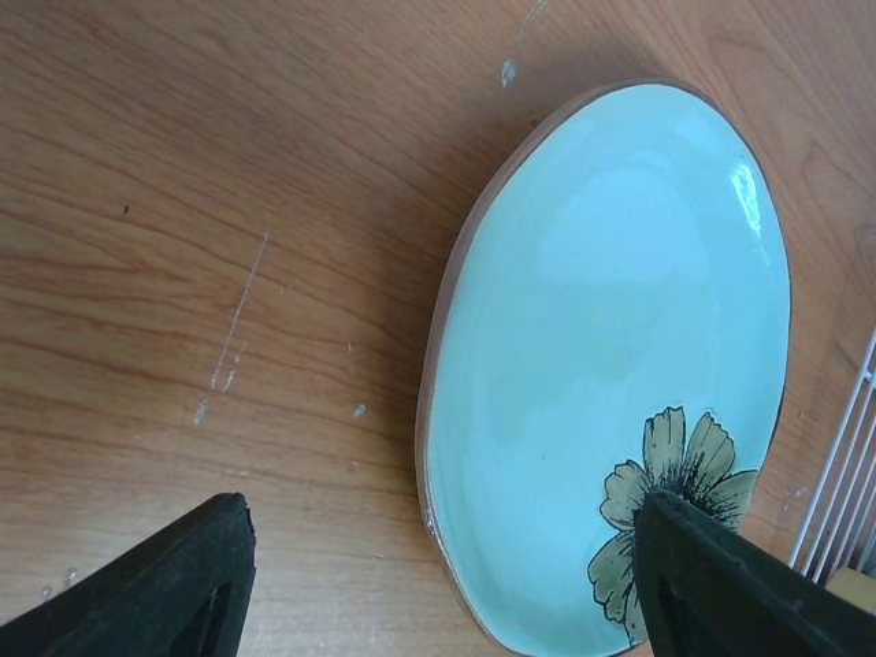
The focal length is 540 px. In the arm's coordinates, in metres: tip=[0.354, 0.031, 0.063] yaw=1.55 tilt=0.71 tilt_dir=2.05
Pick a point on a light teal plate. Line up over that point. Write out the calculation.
Light teal plate: pixel (607, 356)
Spot straight below the gripper: (317, 447)
Offset right in the image ≈ 0.108 m
Offset up in the image ≈ 0.013 m
Image right, in the arm's axes = (cos(yaw), sin(yaw)) = (cos(1.55), sin(1.55)) = (0.021, 1.000)
Image up, in the arm's axes = (-sin(yaw), cos(yaw)) = (-1.000, 0.021)
Move = offset right × image right + offset up × image up = 0.108 × (0.021, 1.000) + 0.013 × (-1.000, 0.021) = (-0.011, 0.108) m
Goal = tip + move = (0.354, 0.031) + (-0.011, 0.108) = (0.343, 0.139) m
Length of the move = √((-0.011)² + 0.108²) = 0.109 m
Lined up already (within 0.02 m)? 0.109 ≥ 0.02, so no
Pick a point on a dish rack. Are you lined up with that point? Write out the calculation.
Dish rack: pixel (838, 533)
Spot straight below the gripper: (317, 447)
Offset right in the image ≈ 0.389 m
Offset up in the image ≈ -0.144 m
Image right, in the arm's axes = (cos(yaw), sin(yaw)) = (cos(1.55), sin(1.55)) = (0.021, 1.000)
Image up, in the arm's axes = (-sin(yaw), cos(yaw)) = (-1.000, 0.021)
Move = offset right × image right + offset up × image up = 0.389 × (0.021, 1.000) + (-0.144) × (-1.000, 0.021) = (0.152, 0.386) m
Goal = tip + move = (0.354, 0.031) + (0.152, 0.386) = (0.506, 0.417) m
Length of the move = √(0.152² + 0.386²) = 0.415 m
Lined up (within 0.02 m)? 0.415 ≥ 0.02, so no
